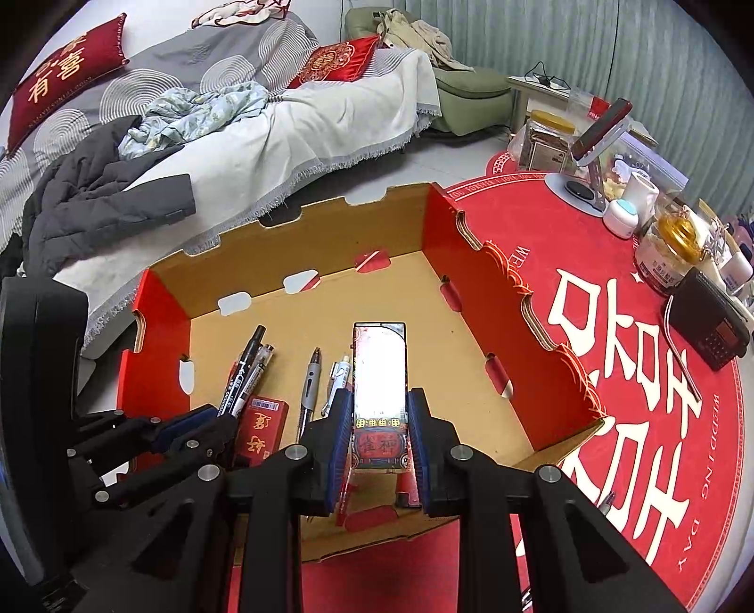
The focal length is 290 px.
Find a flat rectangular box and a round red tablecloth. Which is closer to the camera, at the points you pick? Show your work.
Flat rectangular box: pixel (380, 373), depth: about 12.2 cm
Round red tablecloth: pixel (588, 339), depth: about 24.8 cm
Depths: 12.2 < 24.8
Closer to the camera: flat rectangular box
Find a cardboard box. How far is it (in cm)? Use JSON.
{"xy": [475, 263], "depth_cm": 21.9}
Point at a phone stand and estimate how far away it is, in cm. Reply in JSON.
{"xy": [594, 161], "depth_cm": 33.7}
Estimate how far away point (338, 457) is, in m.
0.08
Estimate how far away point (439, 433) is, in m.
0.09
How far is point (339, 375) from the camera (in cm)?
22.6
